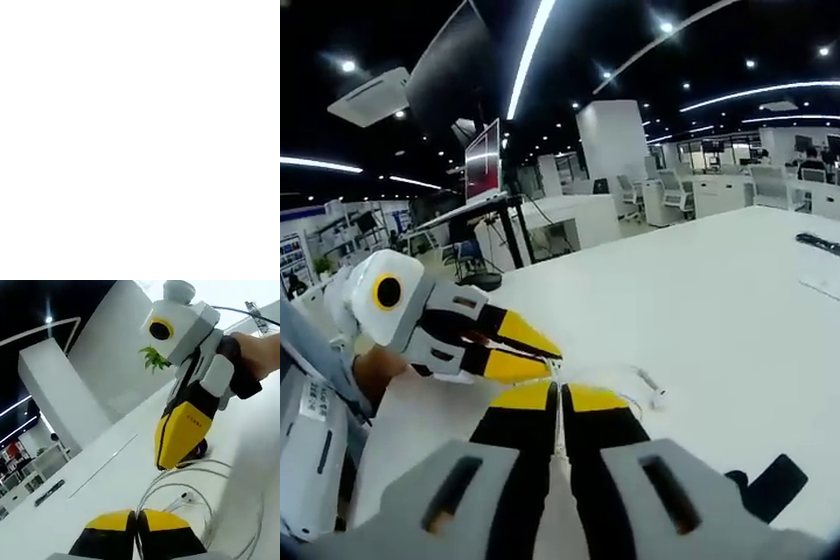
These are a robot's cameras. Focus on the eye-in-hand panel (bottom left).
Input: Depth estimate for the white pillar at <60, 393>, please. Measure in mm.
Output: 2696
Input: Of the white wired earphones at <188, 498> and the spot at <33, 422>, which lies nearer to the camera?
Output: white wired earphones at <188, 498>
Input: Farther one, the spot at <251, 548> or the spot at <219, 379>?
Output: spot at <219, 379>
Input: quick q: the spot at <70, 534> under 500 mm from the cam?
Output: yes
